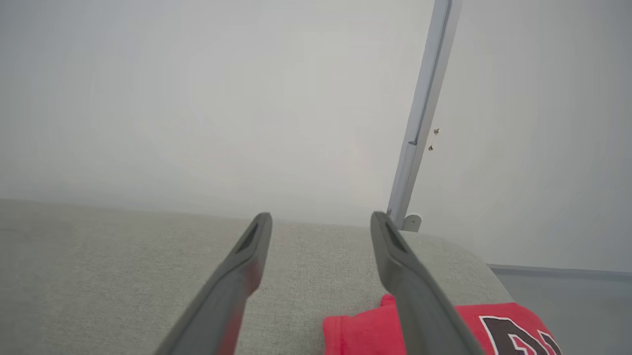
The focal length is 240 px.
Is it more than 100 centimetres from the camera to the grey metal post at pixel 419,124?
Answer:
no
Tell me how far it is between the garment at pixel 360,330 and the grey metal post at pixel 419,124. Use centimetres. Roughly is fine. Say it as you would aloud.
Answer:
forty-three centimetres
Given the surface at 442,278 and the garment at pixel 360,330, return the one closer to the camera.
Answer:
the garment at pixel 360,330
